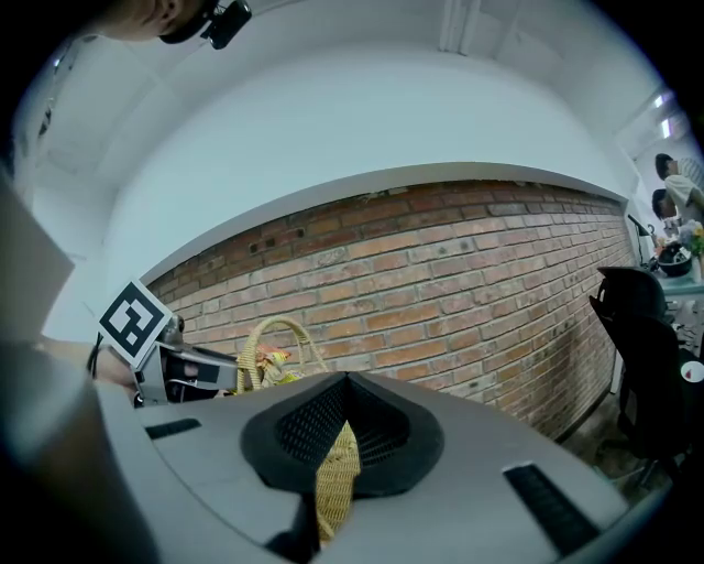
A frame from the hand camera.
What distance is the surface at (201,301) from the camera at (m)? 0.582 metres
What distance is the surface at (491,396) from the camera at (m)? 0.421 metres
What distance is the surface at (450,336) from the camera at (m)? 0.465 metres
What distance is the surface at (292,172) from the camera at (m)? 0.421 metres
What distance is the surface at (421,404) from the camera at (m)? 0.062 metres
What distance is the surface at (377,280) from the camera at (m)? 0.509 metres
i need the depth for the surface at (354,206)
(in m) 0.540 metres
